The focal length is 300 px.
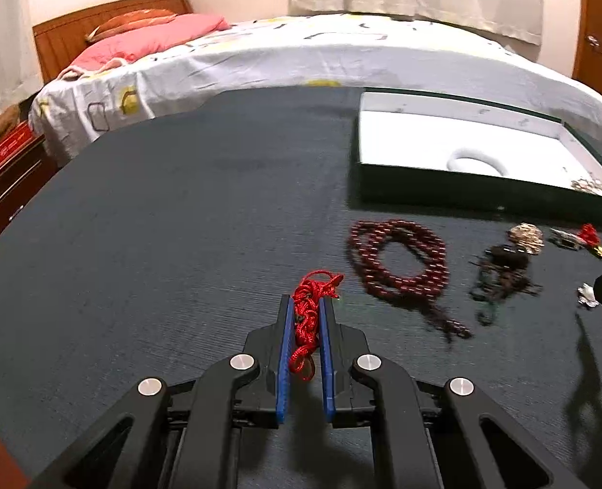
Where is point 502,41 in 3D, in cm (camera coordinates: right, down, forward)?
(129.9, -129.8, 124.8)

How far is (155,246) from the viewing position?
21.7cm

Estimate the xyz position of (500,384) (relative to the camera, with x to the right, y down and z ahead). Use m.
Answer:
(0.107, 0.077, 0.121)

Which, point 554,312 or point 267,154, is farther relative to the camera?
point 267,154

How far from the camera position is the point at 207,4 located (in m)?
1.56

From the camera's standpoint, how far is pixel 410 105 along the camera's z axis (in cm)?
34.8

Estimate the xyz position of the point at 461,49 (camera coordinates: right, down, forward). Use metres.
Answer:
(0.343, -0.413, 0.465)

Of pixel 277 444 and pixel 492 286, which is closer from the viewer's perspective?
pixel 277 444

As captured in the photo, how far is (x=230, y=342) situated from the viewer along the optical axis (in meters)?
0.16

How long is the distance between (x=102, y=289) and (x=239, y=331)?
4.74 inches

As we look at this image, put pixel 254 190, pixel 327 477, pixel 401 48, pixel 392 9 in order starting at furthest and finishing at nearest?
1. pixel 392 9
2. pixel 401 48
3. pixel 254 190
4. pixel 327 477

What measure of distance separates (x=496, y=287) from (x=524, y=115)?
12.87 inches

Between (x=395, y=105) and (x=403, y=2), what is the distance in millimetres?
1621

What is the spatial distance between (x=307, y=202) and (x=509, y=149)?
266mm

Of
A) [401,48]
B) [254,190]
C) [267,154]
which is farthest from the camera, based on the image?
[401,48]

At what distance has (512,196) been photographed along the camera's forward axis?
195mm

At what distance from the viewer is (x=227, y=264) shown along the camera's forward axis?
19.9cm

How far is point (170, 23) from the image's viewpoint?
3.427 ft

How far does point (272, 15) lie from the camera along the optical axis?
1578 millimetres

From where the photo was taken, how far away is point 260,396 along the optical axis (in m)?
0.07

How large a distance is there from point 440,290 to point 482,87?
20.76 inches

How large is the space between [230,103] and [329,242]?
388mm

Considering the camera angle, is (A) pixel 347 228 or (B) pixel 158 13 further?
(B) pixel 158 13
